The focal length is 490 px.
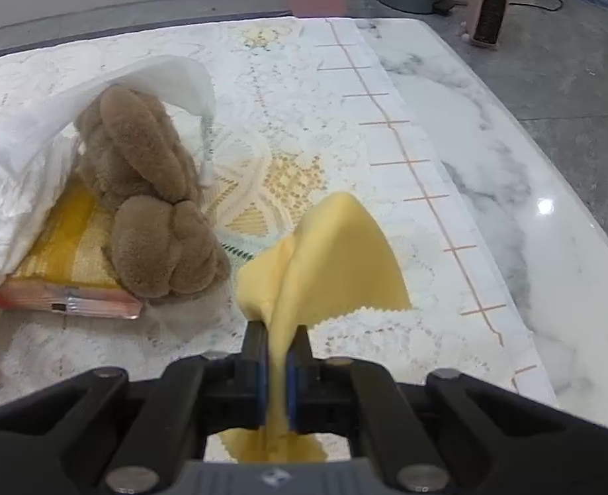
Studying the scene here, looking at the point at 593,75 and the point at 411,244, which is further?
the point at 593,75

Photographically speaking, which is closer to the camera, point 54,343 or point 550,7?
point 54,343

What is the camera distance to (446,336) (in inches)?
10.76

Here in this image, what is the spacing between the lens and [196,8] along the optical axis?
144.6 centimetres

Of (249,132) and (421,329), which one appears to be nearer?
(421,329)

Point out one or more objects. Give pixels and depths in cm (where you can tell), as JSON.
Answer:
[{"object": "yellow packet", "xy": [75, 259], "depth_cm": 24.7}, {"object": "lace tablecloth", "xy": [274, 70]}, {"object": "yellow cloth", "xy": [325, 262], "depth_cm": 12.5}, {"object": "white marble table", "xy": [538, 183], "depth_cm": 36.7}, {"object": "bear", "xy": [148, 196], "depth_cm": 23.2}, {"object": "white cloth", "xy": [16, 169]}]

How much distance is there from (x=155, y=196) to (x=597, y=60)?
1782 millimetres

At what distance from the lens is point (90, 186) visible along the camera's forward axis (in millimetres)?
251

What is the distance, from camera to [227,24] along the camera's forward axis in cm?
50.2

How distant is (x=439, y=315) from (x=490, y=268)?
0.056 metres

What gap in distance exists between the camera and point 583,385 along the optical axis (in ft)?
0.842

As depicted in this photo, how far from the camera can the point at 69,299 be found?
24.5cm

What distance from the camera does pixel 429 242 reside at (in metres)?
0.319

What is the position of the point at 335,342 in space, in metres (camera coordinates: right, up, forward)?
(0.017, -0.051, 0.265)

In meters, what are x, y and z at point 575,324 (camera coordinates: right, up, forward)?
(0.176, -0.052, 0.285)

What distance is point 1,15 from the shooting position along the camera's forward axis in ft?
4.369

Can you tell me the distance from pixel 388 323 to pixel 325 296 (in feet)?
0.519

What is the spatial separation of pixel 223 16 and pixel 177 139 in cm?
136.8
